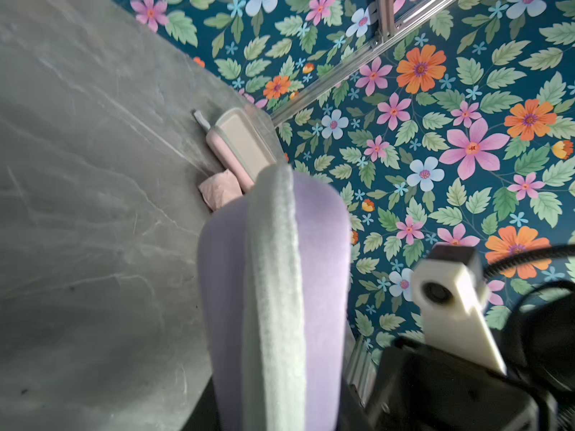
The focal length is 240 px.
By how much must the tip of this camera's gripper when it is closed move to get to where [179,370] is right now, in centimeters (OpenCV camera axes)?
(-10.6, 9.5, 14.4)

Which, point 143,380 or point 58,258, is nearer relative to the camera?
point 58,258

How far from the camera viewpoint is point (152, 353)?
22.3 cm

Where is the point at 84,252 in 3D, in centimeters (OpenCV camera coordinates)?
(-17.8, 3.0, 20.6)

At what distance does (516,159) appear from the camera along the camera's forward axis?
0.605m

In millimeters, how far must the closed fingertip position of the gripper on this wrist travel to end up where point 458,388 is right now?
152

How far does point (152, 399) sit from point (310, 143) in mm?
767

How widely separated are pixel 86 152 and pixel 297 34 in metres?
0.534

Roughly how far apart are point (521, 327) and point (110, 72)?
0.508m

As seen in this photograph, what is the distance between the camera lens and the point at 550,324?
0.191 m

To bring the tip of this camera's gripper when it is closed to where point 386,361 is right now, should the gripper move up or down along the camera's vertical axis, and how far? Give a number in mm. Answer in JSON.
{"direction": "down", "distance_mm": 55}

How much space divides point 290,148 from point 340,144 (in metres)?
0.183

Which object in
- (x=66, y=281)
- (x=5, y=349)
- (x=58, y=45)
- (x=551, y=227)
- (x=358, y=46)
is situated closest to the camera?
(x=5, y=349)

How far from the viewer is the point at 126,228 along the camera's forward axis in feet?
0.807

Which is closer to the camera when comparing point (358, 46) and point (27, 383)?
point (27, 383)

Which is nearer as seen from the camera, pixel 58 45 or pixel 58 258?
pixel 58 258

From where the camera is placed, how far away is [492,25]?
0.618m

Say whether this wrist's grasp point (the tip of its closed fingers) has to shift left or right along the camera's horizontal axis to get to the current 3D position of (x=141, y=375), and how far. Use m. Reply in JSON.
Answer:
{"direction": "left", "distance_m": 0.126}

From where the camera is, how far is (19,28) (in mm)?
229

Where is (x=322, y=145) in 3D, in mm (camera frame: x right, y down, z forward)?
(115, -222, 822)

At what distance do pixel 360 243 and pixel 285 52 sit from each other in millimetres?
553

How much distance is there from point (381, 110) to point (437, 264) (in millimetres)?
679

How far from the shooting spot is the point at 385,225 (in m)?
0.744

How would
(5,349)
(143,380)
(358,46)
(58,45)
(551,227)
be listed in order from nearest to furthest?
(5,349) → (143,380) → (58,45) → (551,227) → (358,46)

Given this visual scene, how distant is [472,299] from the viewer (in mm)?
164

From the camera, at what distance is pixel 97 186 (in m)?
0.237

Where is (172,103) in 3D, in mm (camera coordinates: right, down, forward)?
(-188, -171, 390)
